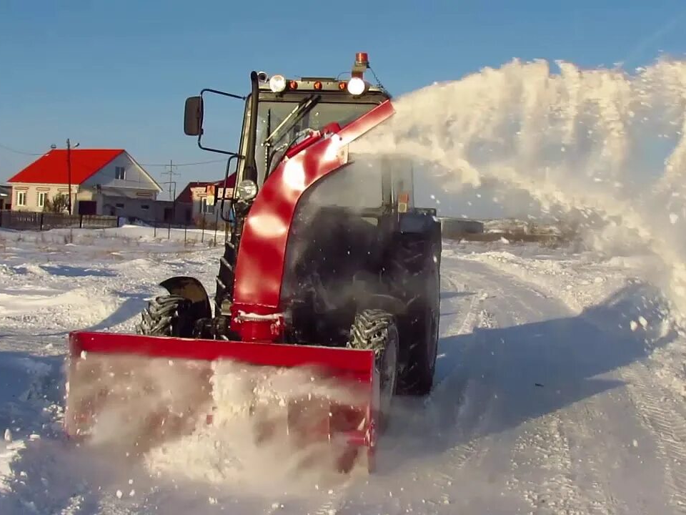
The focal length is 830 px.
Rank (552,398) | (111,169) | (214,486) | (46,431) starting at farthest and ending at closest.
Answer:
(111,169) > (552,398) > (46,431) > (214,486)

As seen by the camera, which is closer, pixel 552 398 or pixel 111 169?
pixel 552 398

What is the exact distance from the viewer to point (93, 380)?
486 cm

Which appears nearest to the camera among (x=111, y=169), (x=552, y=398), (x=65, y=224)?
(x=552, y=398)

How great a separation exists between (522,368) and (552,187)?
3500 millimetres

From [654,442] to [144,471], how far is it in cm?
349

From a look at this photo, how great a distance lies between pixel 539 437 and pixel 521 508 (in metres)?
1.53

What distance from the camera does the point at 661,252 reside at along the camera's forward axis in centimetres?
558

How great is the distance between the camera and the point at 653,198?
17.6 ft

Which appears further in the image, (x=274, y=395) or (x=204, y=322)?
(x=204, y=322)

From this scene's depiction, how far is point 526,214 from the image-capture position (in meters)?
5.45

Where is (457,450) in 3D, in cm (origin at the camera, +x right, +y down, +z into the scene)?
(74, 125, 534)

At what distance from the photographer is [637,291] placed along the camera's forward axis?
631 inches

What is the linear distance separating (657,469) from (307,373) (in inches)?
92.5

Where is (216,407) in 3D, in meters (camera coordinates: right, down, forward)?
(-0.70, 0.84, 4.69)

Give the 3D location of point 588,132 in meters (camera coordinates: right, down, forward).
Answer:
(1.56, -0.79, 5.23)

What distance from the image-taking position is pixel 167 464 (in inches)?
183

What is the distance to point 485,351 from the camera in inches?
365

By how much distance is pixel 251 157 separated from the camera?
5.95 metres

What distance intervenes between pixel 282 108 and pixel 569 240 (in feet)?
7.62

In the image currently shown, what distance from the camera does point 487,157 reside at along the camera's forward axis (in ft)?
17.0

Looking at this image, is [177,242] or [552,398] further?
[177,242]

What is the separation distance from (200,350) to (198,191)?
58.5m
